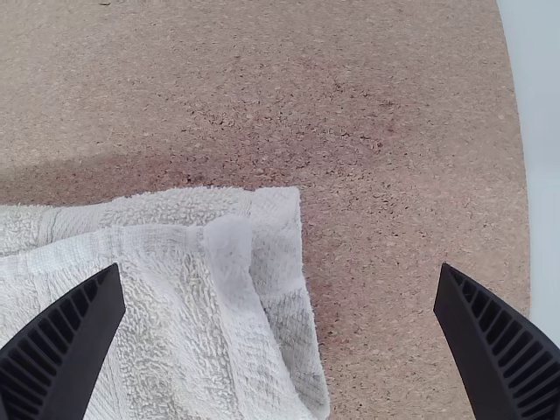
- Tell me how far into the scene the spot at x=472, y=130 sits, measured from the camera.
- 6.8 inches
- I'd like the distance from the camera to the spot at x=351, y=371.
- 6.4 inches
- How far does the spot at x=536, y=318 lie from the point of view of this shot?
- 6.4 inches
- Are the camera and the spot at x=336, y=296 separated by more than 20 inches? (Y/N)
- N
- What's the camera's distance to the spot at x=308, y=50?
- 7.0 inches
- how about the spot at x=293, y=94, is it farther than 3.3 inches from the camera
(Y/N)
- Y
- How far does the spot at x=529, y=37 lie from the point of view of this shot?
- 7.1 inches
